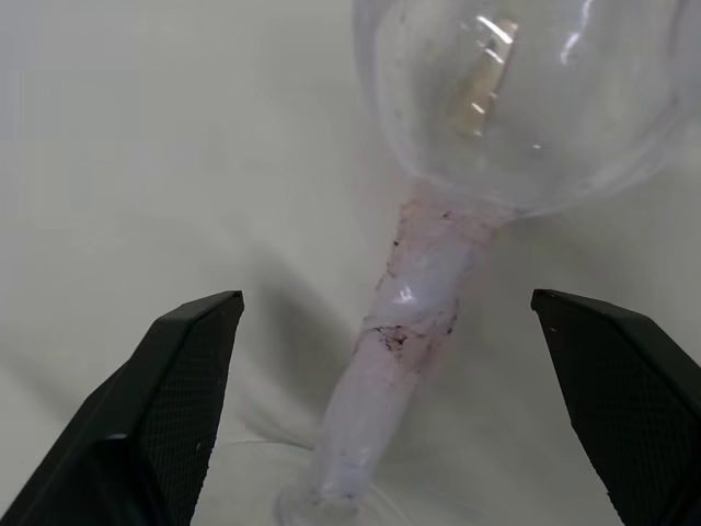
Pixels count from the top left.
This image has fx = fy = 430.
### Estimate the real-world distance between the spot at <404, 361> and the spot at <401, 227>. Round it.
My estimate is 1 inch.

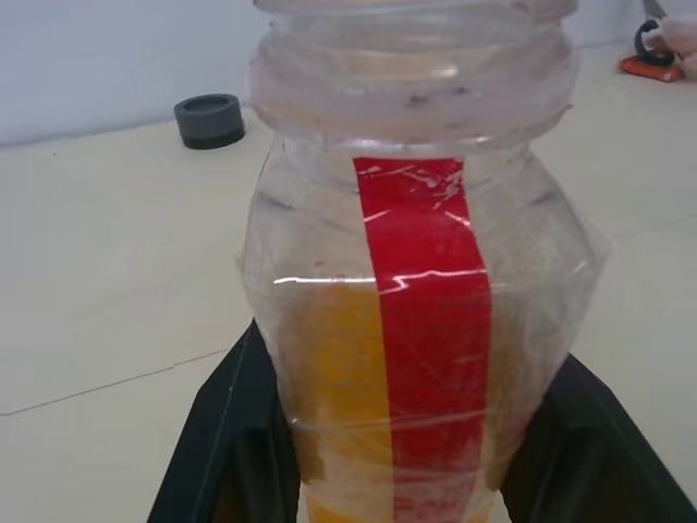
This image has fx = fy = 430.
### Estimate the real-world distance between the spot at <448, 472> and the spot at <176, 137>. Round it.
My estimate is 17 inches.

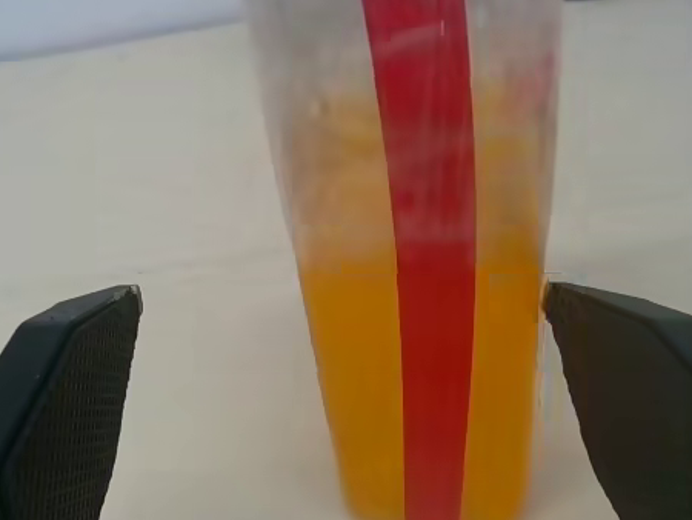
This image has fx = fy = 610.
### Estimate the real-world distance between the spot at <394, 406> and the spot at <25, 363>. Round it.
My estimate is 3 inches.

